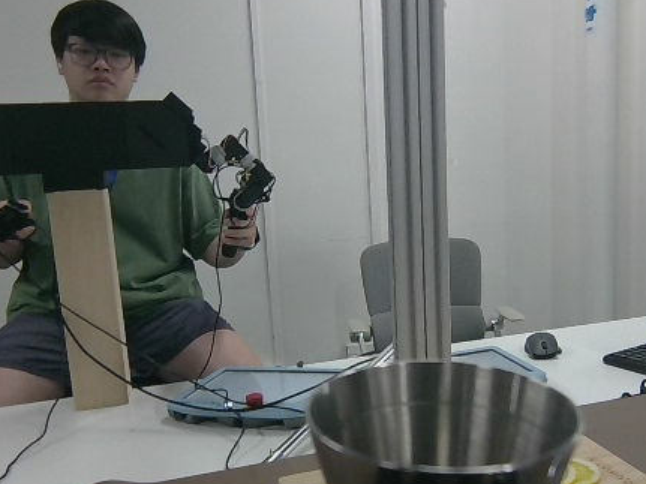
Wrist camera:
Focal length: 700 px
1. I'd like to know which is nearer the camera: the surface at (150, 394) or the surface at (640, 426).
the surface at (640, 426)
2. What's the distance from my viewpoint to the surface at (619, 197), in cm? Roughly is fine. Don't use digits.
two hundred sixty-four centimetres
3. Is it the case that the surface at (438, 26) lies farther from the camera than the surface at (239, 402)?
nope
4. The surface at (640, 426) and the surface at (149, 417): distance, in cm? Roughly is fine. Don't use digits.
eighty-one centimetres
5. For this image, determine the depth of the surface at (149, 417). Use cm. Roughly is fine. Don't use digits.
one hundred twenty-three centimetres
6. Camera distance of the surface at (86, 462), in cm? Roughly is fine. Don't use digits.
one hundred six centimetres
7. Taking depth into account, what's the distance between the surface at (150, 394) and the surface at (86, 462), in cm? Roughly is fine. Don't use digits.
twenty-eight centimetres
